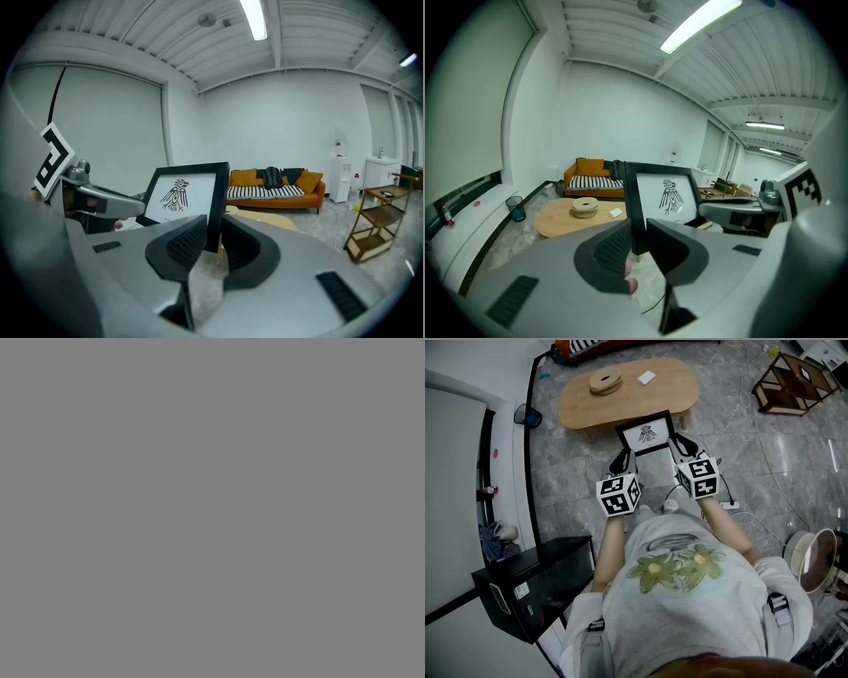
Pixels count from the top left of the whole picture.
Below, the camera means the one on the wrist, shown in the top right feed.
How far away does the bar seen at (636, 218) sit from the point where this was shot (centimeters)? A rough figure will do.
about 11 cm
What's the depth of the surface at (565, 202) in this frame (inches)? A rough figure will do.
about 32 in
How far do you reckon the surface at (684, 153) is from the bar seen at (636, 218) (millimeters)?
about 2939 mm
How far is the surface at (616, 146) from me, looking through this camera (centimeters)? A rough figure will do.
about 207 cm
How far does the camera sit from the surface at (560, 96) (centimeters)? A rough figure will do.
about 143 cm
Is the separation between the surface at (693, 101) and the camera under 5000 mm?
yep
